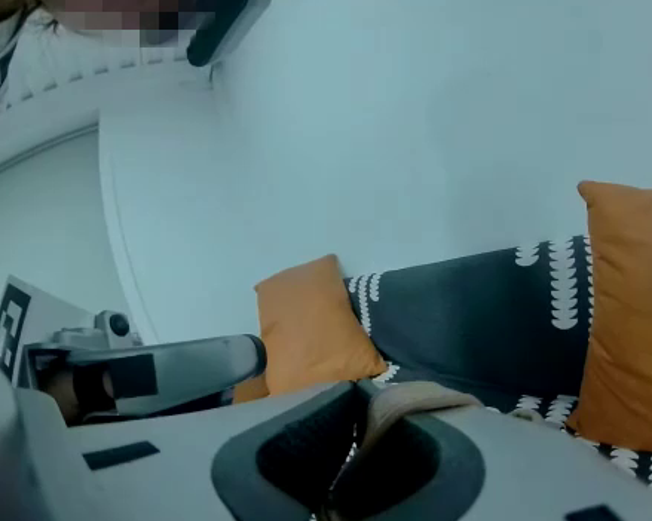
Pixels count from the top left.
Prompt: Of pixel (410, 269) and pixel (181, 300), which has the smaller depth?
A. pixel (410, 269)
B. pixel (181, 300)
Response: A

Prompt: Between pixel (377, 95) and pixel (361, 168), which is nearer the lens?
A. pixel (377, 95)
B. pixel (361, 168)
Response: A

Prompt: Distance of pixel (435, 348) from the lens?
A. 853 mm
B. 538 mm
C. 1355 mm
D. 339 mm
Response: B

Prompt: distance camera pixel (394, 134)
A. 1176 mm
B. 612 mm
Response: B

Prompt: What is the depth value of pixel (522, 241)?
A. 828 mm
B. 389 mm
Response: B

